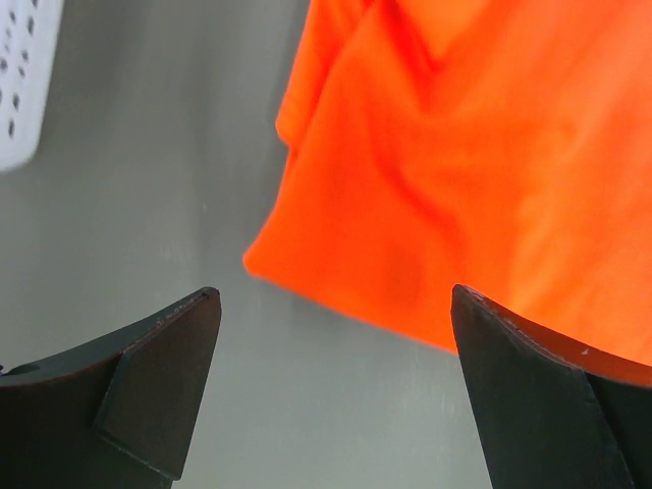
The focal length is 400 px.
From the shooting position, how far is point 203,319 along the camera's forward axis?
0.427 feet

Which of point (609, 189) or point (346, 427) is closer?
point (609, 189)

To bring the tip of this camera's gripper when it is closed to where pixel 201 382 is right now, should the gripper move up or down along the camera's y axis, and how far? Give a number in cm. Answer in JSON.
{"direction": "down", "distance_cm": 2.5}

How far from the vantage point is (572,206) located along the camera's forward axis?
174mm

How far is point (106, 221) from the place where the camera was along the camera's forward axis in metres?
0.201

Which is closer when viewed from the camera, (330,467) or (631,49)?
(631,49)

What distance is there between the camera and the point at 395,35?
0.550ft

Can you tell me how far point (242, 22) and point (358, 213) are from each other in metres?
0.110

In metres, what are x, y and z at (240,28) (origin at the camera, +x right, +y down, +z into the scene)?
(-0.044, -0.105, 0.190)

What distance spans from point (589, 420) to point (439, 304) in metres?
0.109

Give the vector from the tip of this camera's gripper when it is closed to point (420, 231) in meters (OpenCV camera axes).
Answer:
(0.037, -0.025, 0.021)

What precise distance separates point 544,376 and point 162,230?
18.1 cm

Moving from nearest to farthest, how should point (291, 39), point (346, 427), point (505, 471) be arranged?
point (505, 471), point (291, 39), point (346, 427)

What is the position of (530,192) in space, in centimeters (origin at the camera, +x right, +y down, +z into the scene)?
(8.6, -2.3, 17.0)

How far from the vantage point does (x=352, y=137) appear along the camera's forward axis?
0.551 ft

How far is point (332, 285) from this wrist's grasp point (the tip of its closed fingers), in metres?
0.027

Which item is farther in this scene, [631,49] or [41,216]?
[41,216]

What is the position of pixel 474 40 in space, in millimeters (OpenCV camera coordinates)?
(63, -90, 173)

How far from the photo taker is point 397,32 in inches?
6.62

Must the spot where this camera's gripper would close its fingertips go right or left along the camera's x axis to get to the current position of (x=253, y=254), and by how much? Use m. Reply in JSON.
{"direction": "left", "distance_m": 0.035}

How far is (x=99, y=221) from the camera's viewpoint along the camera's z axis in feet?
0.659

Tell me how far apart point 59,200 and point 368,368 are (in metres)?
0.181

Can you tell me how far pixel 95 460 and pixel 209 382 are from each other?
14.4 centimetres

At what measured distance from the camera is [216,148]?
0.197 meters

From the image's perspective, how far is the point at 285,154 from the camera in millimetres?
198

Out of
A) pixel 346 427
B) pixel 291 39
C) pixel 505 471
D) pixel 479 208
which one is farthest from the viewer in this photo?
pixel 346 427

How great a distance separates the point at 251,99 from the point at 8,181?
0.424 feet
